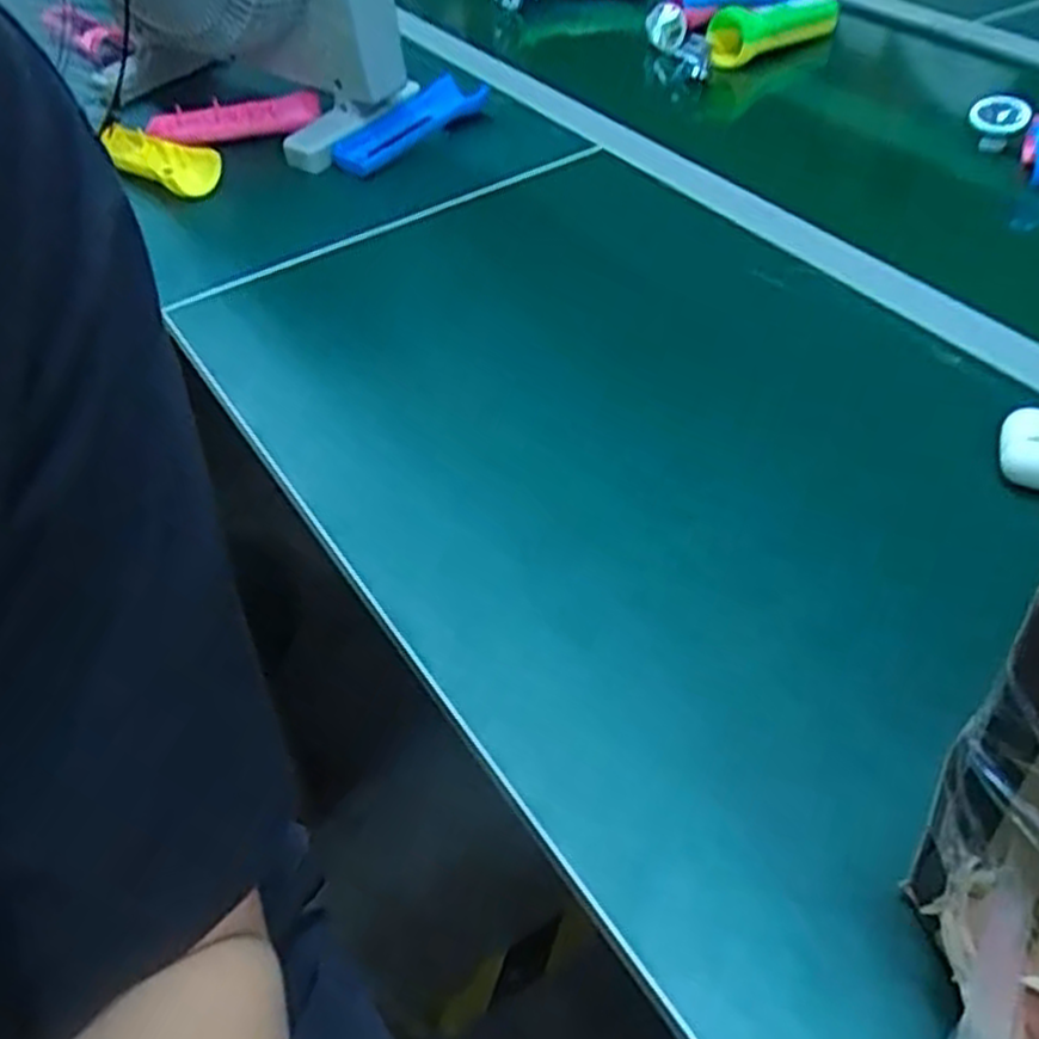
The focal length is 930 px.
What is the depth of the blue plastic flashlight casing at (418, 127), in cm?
82.7
